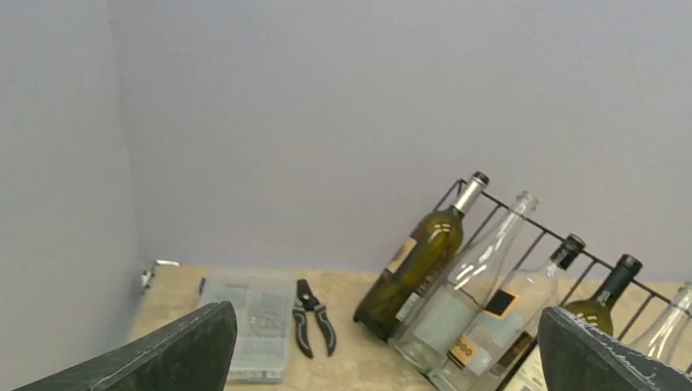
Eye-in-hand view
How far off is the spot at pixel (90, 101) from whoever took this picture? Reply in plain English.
Roughly 70.9 centimeters.
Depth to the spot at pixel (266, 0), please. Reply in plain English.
About 74.1 centimeters.
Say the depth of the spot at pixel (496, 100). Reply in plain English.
The camera is 81.5 centimeters from the spot at pixel (496, 100).
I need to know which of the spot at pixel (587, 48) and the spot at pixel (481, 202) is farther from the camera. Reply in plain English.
I think the spot at pixel (481, 202).
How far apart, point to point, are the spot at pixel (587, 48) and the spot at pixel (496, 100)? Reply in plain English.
Somewhere around 15.9 centimeters.
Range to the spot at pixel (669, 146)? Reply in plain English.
Its depth is about 85.6 centimeters.
